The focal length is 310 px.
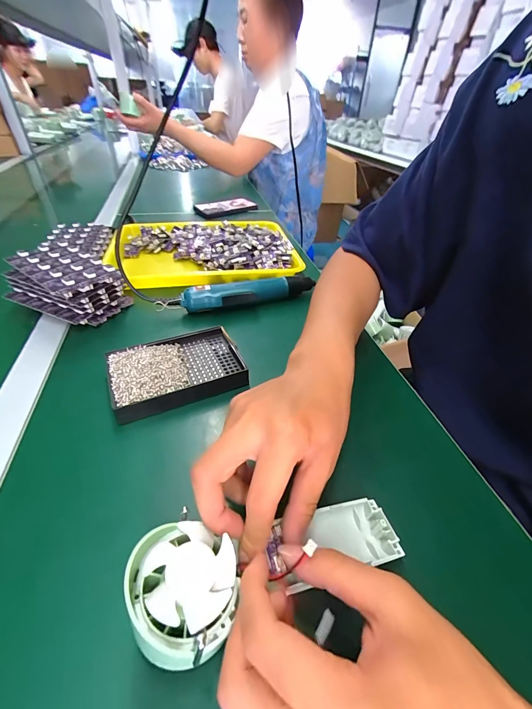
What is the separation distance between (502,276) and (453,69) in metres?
1.560

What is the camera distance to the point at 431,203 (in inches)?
10.83

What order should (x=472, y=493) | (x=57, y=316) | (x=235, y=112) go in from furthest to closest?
(x=235, y=112) → (x=57, y=316) → (x=472, y=493)

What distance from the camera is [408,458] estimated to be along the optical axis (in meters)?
0.334

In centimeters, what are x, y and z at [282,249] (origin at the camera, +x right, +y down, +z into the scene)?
(3.0, -19.2, 56.7)

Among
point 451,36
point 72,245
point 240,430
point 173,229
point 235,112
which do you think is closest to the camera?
point 240,430

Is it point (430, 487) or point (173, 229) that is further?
point (173, 229)

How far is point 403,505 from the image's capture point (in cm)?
31.1

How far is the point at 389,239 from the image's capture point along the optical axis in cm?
33.6

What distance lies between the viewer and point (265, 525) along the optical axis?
184 millimetres

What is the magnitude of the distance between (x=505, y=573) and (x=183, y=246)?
0.595m

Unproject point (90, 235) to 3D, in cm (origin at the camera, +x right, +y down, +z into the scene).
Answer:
(-31.1, -21.1, 54.9)

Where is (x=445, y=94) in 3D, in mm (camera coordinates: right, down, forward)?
(752, -1090, 1303)

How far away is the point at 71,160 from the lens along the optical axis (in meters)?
1.889

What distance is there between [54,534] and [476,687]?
48.2cm

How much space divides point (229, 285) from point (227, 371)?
0.160 metres

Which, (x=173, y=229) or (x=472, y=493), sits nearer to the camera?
(x=472, y=493)

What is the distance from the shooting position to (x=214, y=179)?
1.136m

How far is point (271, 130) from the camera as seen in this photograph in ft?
3.003

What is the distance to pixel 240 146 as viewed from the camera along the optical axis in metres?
0.958

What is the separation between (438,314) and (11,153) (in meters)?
1.649

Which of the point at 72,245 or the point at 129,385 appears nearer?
the point at 129,385

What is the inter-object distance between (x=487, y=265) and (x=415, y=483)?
219mm
